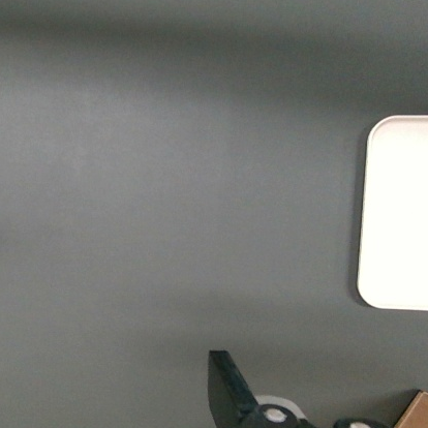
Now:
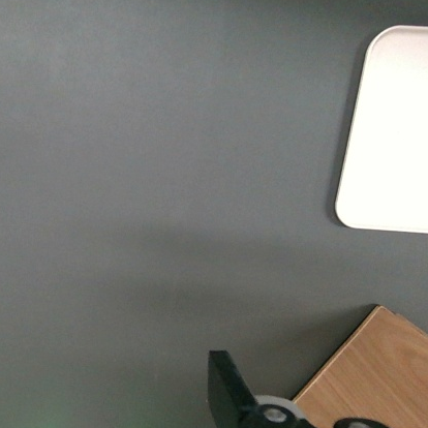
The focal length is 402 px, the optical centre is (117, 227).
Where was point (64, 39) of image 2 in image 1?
[85, 143]
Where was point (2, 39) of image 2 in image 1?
[30, 146]
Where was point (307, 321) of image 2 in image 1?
[344, 408]
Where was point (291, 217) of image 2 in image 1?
[313, 298]
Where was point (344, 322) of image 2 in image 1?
[385, 409]
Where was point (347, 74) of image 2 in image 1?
[352, 161]
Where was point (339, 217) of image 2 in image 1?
[363, 297]
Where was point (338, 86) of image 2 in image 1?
[345, 171]
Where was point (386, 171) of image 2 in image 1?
[405, 249]
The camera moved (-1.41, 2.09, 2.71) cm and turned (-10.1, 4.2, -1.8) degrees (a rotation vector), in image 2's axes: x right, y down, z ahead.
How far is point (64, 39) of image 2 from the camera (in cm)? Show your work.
In image 1: (85, 143)
Lens distortion: small
Corrected for the turn = (85, 143) rotated by (10.1, -4.2, 1.8) degrees = (56, 63)
Parallax in y = 63 − 39 = 24 px
Pixels from centre = 63 − 227 = -164 px
Depth = (focal length × move down − pixels from centre × move ahead) / parallax = (402 × 2.09 − (-164) × 2.71) / 24 = (840.18 − (-444.44)) / 24 = 1284.62 / 24 = 53.5 cm
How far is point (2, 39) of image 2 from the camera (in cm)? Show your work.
In image 1: (30, 146)
Lens distortion: small
Corrected for the turn = (30, 146) rotated by (10.1, -4.2, 1.8) degrees = (-3, 63)
Parallax in y = 63 − 39 = 24 px
Pixels from centre = 63 − 227 = -164 px
Depth = (focal length × move down − pixels from centre × move ahead) / parallax = (402 × 2.09 − (-164) × 2.71) / 24 = (840.18 − (-444.44)) / 24 = 1284.62 / 24 = 53.5 cm
